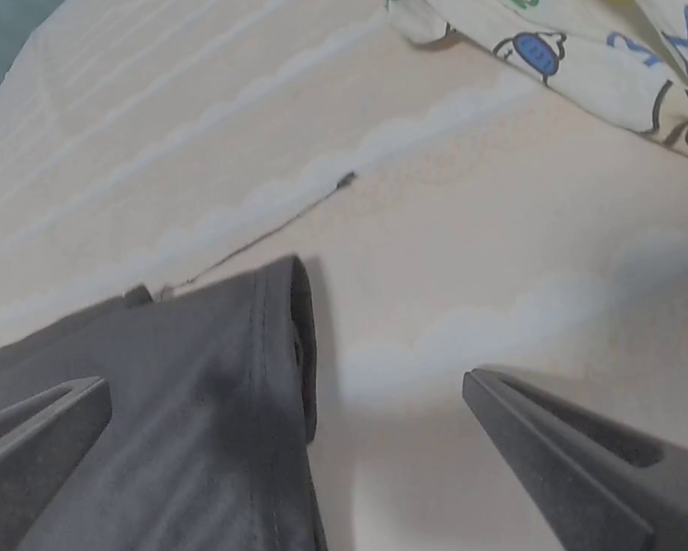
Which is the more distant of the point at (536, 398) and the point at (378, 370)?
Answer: The point at (378, 370).
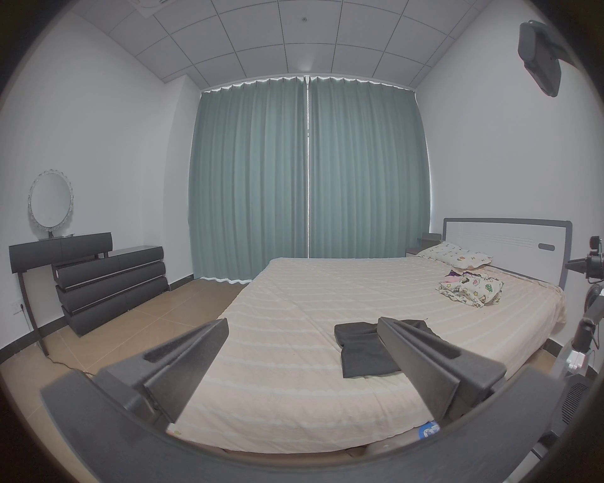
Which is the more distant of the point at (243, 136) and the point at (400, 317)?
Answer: The point at (243, 136).
